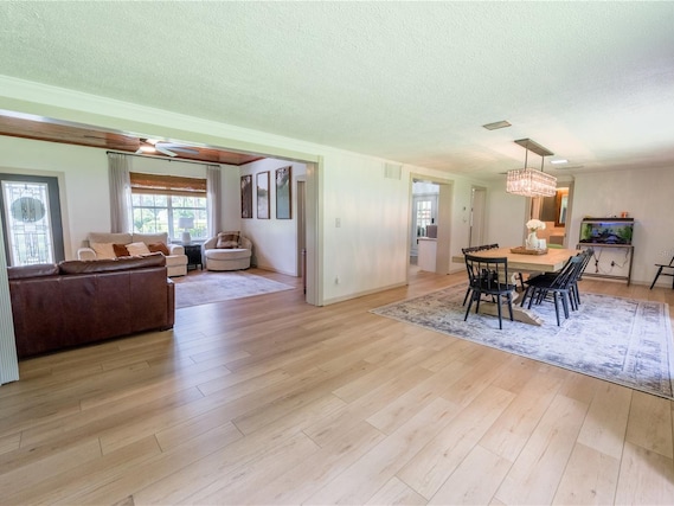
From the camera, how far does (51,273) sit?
2813 millimetres

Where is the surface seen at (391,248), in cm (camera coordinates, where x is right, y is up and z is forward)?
(97, 9, 579)

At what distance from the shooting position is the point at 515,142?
13.7 feet

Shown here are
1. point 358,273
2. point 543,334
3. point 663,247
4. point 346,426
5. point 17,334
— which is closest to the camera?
point 346,426

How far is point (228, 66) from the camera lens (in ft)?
6.86

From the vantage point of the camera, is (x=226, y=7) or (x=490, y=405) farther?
(x=490, y=405)

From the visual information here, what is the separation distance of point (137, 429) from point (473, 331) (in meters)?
3.32

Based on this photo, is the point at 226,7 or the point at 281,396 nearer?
the point at 226,7

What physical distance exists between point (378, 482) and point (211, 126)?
3.39 meters

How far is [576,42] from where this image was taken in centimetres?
183

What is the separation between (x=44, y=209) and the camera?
19.1 ft

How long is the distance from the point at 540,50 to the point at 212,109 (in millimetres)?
2557

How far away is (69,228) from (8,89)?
15.7 feet

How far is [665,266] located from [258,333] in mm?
7287

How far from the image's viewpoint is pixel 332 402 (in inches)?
88.8

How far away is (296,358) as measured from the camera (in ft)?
9.60

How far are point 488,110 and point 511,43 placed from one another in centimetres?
121

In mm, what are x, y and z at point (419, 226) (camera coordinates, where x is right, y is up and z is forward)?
(2505, 794, 9844)

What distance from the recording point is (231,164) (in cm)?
809

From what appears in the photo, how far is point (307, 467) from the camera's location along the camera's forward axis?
1.67 metres

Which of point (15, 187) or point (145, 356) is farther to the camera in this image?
point (15, 187)

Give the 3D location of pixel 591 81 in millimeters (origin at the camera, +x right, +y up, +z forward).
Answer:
(1794, 1214, 2342)

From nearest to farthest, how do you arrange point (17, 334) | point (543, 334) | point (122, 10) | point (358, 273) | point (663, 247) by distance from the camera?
point (122, 10) < point (17, 334) < point (543, 334) < point (358, 273) < point (663, 247)
